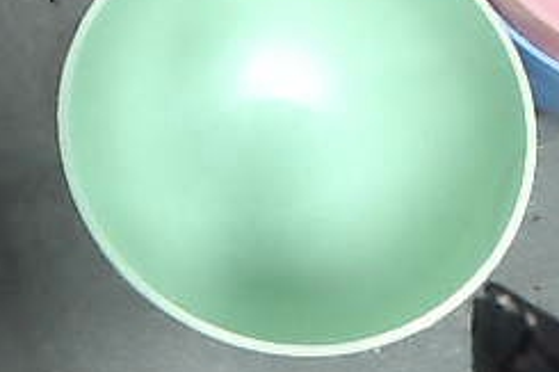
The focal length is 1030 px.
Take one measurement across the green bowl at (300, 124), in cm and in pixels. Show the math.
Physical size ≈ 14.8 cm
Edge pixels: (58, 131), (535, 131)
Apparent size = 535 − 58 = 477 px
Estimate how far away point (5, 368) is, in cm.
35.9
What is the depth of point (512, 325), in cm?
12.0
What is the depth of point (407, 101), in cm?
37.0
